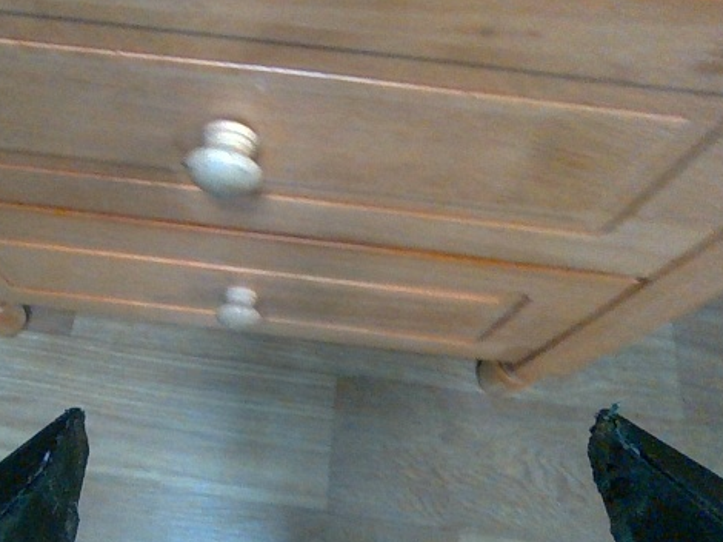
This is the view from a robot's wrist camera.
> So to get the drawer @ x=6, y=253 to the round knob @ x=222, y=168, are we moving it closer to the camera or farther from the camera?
closer
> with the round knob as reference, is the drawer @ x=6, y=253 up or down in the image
down
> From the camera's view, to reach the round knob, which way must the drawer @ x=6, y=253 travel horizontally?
right
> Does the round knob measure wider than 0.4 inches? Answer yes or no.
yes
